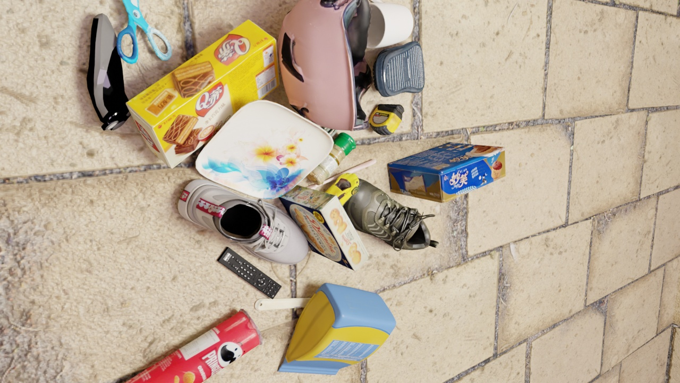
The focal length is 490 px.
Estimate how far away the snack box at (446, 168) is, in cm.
105.0
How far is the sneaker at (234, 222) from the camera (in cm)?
81.7
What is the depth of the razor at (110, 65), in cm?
67.8
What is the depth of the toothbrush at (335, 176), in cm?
97.2
